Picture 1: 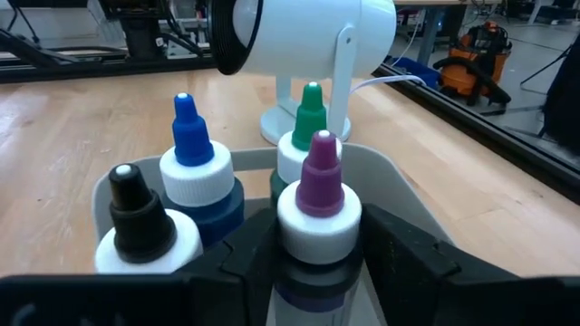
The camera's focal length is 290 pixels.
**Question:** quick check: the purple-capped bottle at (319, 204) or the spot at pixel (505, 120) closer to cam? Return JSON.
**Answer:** {"result": "purple-capped bottle at (319, 204)"}

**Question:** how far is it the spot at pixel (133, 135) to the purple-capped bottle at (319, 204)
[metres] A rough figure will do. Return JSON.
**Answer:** {"result_m": 0.30}

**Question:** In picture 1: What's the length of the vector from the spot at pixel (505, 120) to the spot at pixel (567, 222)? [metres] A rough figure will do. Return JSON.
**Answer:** {"result_m": 2.53}

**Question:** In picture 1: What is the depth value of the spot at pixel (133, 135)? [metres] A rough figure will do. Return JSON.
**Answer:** {"result_m": 0.33}

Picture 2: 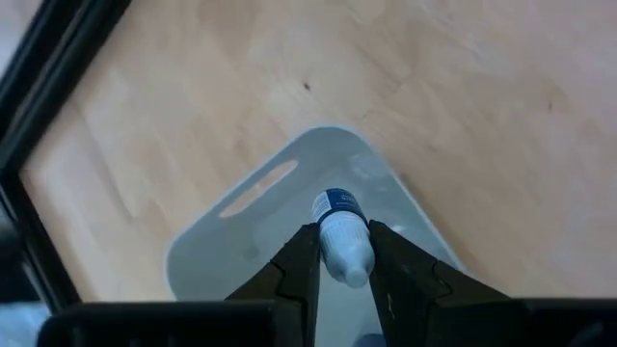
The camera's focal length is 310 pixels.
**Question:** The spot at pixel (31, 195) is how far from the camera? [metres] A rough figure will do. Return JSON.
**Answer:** {"result_m": 0.37}

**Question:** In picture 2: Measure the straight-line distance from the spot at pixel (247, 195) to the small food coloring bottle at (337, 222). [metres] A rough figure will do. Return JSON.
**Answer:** {"result_m": 0.17}

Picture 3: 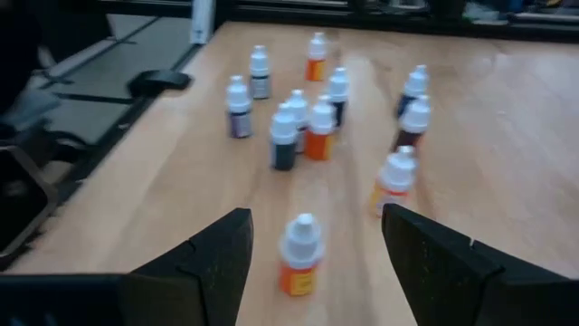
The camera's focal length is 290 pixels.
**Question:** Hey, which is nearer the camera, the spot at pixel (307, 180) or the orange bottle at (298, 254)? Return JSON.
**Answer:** {"result": "orange bottle at (298, 254)"}

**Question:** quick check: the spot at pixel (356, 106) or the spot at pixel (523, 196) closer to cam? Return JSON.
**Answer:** {"result": "spot at pixel (523, 196)"}

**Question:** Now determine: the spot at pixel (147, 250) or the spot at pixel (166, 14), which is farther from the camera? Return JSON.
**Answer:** {"result": "spot at pixel (166, 14)"}

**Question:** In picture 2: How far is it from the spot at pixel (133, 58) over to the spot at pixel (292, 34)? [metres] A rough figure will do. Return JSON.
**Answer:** {"result_m": 0.17}

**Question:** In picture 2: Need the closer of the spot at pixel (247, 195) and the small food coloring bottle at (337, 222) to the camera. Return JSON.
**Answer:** {"result": "small food coloring bottle at (337, 222)"}

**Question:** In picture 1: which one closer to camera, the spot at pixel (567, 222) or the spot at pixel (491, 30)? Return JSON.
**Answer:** {"result": "spot at pixel (567, 222)"}

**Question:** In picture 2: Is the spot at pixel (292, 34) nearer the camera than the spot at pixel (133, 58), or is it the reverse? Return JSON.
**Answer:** {"result": "spot at pixel (292, 34)"}

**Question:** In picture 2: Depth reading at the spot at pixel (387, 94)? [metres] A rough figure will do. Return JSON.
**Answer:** {"result_m": 0.21}

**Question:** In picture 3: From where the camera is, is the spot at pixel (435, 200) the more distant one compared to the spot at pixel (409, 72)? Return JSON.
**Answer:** {"result": false}

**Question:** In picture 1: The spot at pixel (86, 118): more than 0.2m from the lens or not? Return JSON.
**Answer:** {"result": true}

